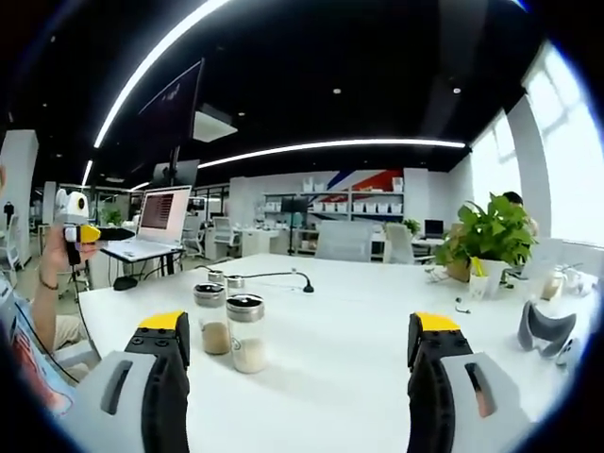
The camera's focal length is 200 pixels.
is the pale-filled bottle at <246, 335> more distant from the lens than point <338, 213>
no
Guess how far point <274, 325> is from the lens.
0.41 m
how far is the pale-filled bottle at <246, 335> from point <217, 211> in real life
5.82 m
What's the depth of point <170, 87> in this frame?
0.57 m
